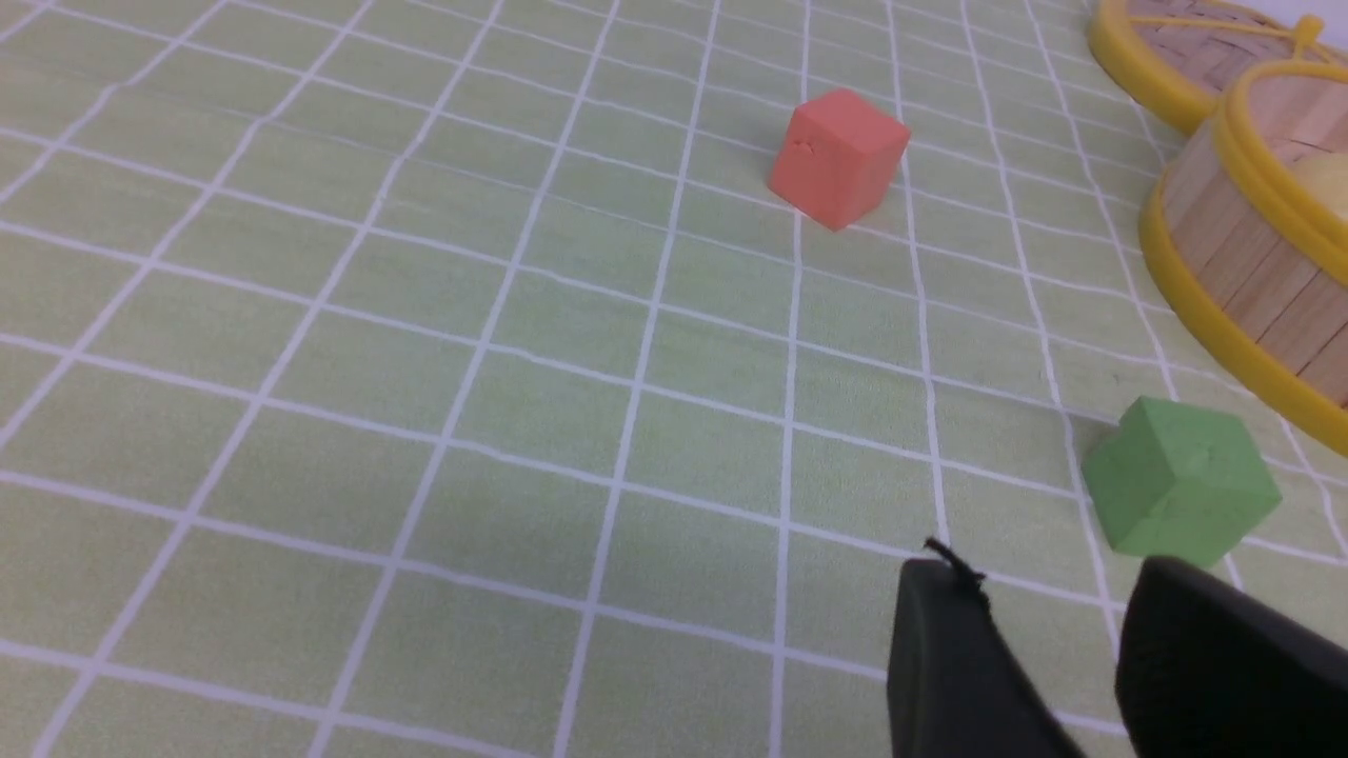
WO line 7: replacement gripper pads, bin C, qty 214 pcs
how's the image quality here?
Slightly soft, evenly lit.
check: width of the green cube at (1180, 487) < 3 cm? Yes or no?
No
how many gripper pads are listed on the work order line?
The line lists 214 pcs.
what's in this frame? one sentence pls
A wrist-camera view of a green surface with a pale grid, holding a red block, a green block and round wooden-looking containers with yellow rims, with dark gripper fingers at the bottom right.
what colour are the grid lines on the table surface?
They're a pale lilac-white.
